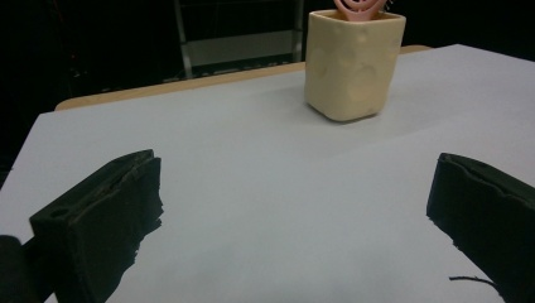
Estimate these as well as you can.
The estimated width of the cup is 0.10 metres.
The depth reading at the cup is 0.27 metres.
